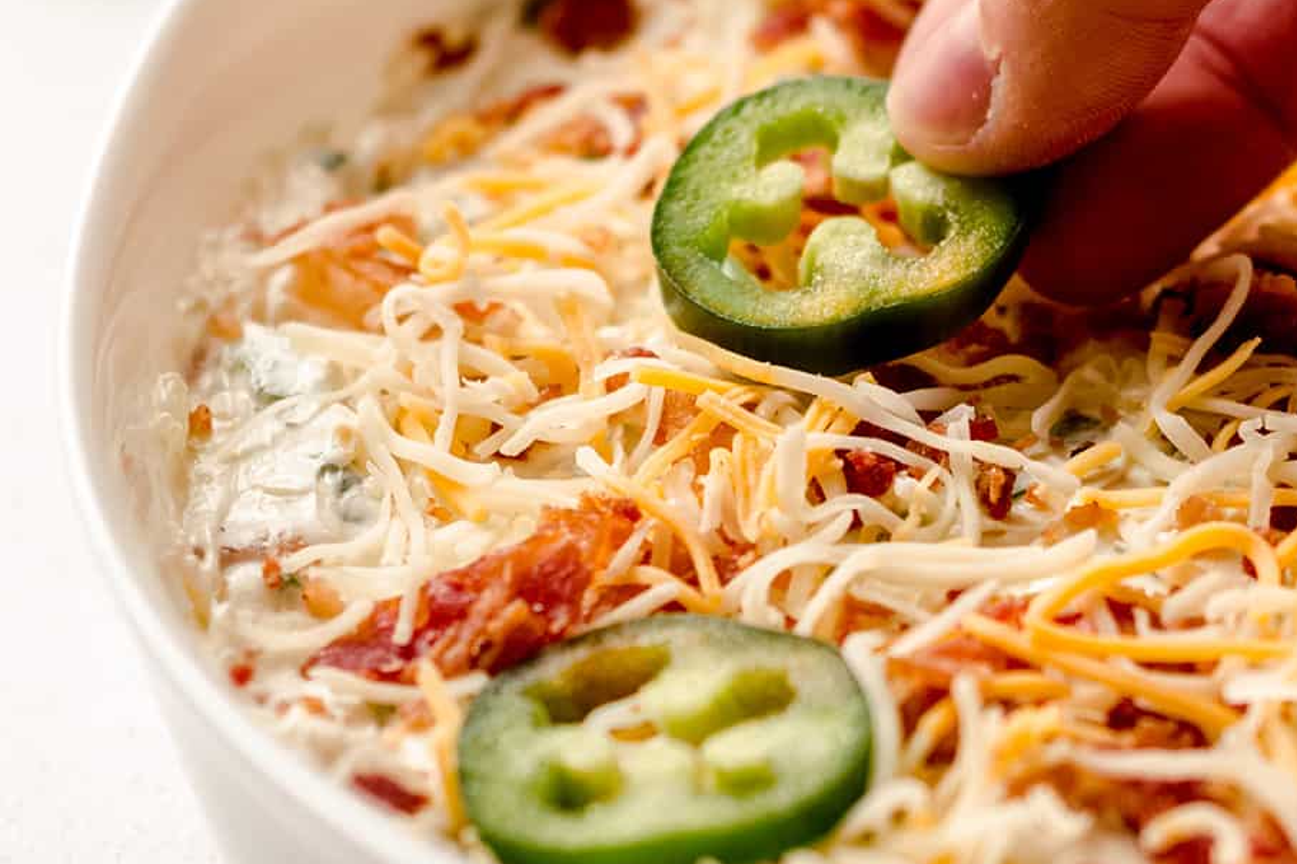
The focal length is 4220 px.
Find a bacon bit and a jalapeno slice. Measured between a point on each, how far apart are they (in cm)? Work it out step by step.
Bacon bit: at (498, 602), depth ~ 30.6 cm
Jalapeno slice: at (662, 756), depth ~ 29.0 cm
Gap across the image ~ 1.6 cm
Depth gap = 30.6 - 29.0 = 1.6 cm
Straight-line distance = sqrt(gap across the image**2 + depth gap**2) = sqrt(1.6**2 + 1.6**2) = 2.3 cm
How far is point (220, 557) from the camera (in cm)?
31.8
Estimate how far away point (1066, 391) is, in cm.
32.8
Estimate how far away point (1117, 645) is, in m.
0.295
